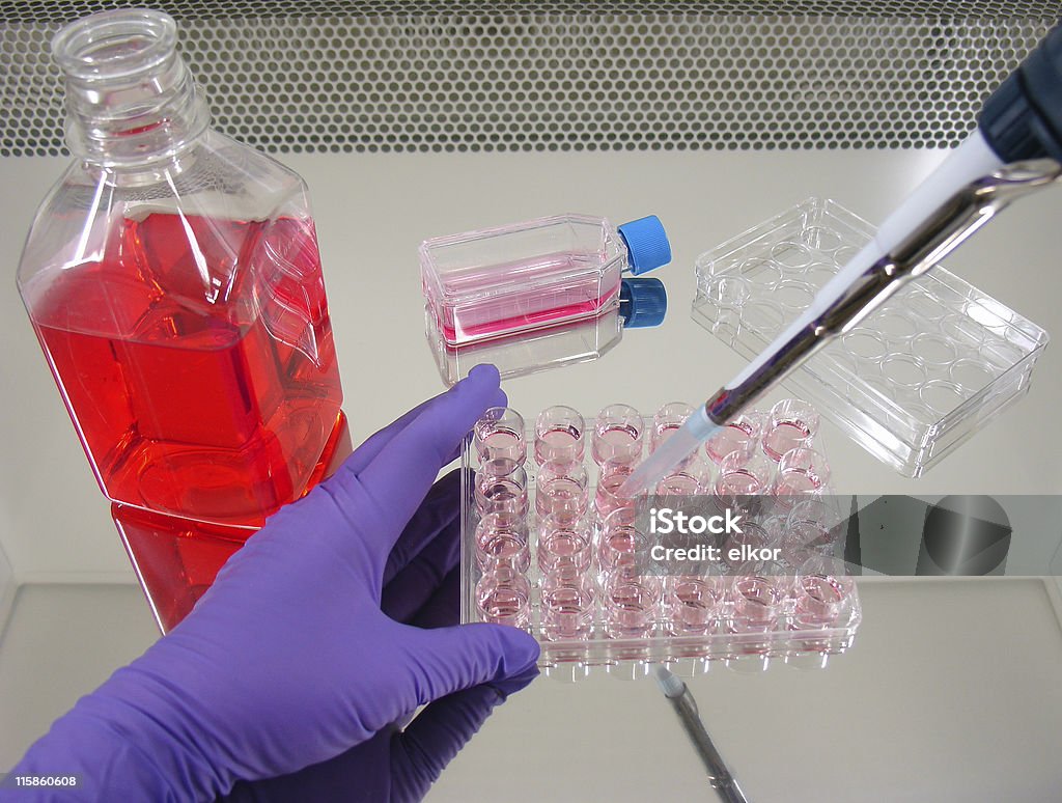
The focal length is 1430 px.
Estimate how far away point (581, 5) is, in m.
0.592
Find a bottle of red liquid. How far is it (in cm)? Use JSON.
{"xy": [179, 291], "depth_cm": 42.2}
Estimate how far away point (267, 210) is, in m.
0.441
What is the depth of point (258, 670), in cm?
38.9
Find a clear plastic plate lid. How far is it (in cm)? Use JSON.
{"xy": [887, 354], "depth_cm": 51.6}
